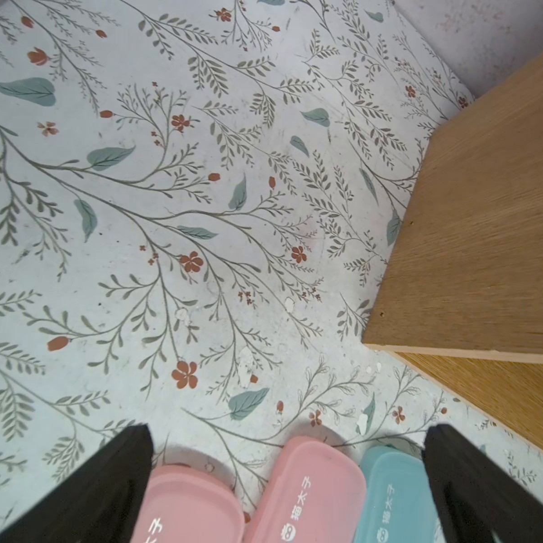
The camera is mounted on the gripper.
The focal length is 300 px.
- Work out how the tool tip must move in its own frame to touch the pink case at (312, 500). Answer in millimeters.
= 11 to the right, 144 down and 59 forward
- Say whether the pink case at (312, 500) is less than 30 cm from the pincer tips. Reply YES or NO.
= YES.
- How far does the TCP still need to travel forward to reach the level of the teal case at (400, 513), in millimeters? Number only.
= 68
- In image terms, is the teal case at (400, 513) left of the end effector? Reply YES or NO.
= NO.
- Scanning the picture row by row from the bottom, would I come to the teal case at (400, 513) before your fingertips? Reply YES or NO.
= YES.
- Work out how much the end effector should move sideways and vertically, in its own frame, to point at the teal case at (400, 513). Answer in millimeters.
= 81 to the right and 179 down
